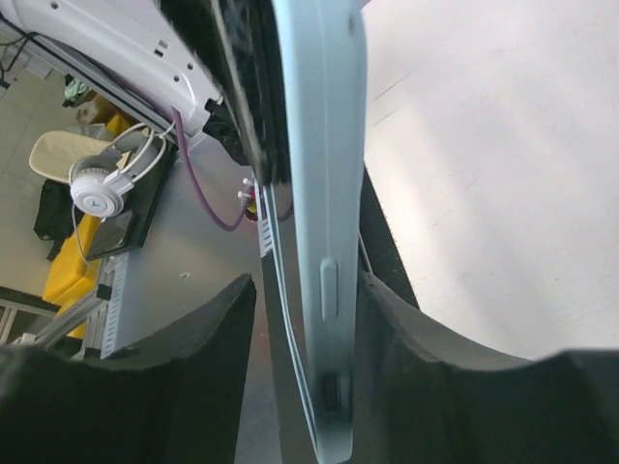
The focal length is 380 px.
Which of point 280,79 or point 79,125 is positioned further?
point 79,125

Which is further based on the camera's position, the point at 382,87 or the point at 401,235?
the point at 382,87

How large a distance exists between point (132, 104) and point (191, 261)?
0.327 m

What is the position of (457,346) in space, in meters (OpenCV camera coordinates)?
(0.030, 0.023, 0.078)

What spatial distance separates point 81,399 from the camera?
0.142 ft

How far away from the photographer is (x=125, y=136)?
812 mm

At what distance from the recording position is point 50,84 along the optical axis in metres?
2.818

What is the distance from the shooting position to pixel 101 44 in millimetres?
351

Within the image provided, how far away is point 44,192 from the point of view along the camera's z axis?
2386mm

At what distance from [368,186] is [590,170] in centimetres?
19.9

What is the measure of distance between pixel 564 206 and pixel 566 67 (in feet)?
0.453

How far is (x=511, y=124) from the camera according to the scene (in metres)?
0.337

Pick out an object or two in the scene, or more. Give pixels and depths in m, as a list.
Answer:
- phone (324,194): 0.068 m

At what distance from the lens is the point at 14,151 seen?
246.8cm

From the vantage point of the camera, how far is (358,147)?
6.3 centimetres

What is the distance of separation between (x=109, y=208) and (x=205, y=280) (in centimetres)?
35.5

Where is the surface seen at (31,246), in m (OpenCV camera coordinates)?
(-1.735, 0.061, 2.322)

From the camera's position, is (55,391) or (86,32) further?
(86,32)
